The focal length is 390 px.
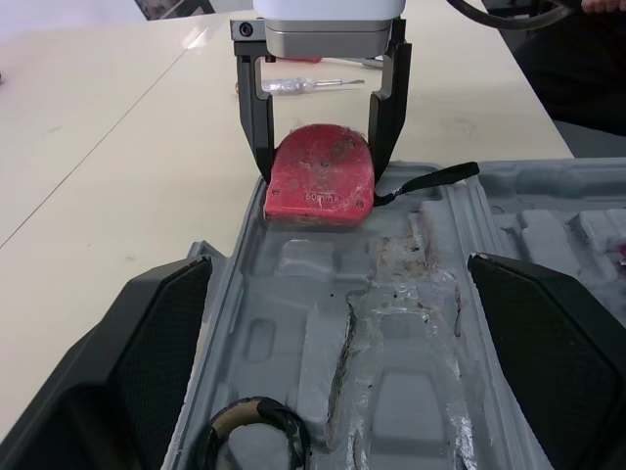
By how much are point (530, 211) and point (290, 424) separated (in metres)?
0.16

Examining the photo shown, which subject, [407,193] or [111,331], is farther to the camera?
[407,193]

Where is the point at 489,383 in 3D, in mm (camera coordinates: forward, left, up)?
(150, -72, -58)

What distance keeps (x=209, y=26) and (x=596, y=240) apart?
0.60 m

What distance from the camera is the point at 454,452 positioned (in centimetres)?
13.8

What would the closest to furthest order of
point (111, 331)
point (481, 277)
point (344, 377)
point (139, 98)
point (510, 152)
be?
1. point (111, 331)
2. point (481, 277)
3. point (344, 377)
4. point (510, 152)
5. point (139, 98)

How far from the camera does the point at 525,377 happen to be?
77mm

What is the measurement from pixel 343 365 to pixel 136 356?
0.12m

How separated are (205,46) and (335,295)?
469mm

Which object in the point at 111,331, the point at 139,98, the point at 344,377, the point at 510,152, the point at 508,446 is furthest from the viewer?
the point at 139,98

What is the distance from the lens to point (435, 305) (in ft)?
0.60

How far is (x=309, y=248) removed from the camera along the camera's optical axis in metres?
0.21

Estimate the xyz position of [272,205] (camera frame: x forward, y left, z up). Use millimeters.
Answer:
(204, 19, 16)

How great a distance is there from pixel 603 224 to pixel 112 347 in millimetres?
225

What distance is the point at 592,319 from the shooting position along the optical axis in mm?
64

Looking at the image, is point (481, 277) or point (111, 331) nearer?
point (111, 331)

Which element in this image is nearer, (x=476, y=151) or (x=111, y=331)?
(x=111, y=331)

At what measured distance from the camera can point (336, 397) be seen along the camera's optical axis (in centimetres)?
15.7

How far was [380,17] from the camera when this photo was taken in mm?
119

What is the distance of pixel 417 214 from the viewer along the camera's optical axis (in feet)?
0.73

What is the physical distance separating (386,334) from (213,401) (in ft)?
0.26

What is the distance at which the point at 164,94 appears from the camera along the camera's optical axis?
0.43 metres

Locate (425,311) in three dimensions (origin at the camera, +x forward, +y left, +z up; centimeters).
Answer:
(18.0, -5.5, -3.6)
